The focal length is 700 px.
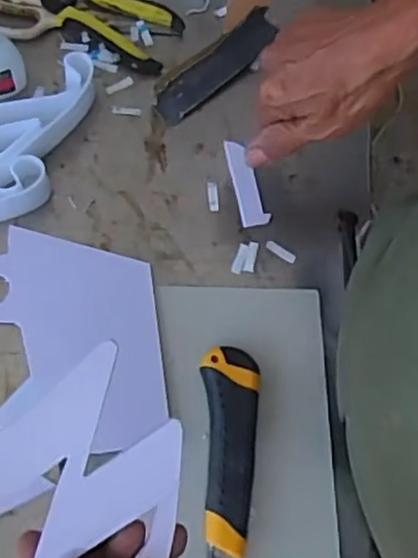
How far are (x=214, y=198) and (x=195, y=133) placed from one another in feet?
0.204

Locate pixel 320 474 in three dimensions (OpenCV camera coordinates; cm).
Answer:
(7.7, 13.7, 53.4)

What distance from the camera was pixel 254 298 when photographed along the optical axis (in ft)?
1.829

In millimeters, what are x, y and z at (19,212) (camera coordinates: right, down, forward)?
(-153, -54, 549)

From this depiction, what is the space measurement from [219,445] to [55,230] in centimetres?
20.8

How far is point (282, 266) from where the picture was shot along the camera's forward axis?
0.568 meters

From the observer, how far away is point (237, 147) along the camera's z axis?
1.915ft

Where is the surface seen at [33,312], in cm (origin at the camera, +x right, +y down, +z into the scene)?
(-13.5, 2.4, 53.5)

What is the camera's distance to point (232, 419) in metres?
0.509

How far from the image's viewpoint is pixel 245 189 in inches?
22.88

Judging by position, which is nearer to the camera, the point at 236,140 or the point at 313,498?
the point at 313,498

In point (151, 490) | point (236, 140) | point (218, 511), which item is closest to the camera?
point (151, 490)

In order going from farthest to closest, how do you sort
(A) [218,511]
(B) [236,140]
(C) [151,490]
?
(B) [236,140]
(A) [218,511]
(C) [151,490]

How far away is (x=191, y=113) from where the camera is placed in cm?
59.8

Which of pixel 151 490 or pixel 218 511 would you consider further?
pixel 218 511

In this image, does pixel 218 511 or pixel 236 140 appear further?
pixel 236 140

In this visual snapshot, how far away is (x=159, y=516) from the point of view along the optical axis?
310 mm

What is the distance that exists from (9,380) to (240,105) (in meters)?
0.298

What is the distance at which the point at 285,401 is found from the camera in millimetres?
540

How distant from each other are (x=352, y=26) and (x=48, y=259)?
282mm

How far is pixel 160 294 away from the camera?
1.799 feet

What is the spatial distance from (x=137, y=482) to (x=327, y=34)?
11.74 inches

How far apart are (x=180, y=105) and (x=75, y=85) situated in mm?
95
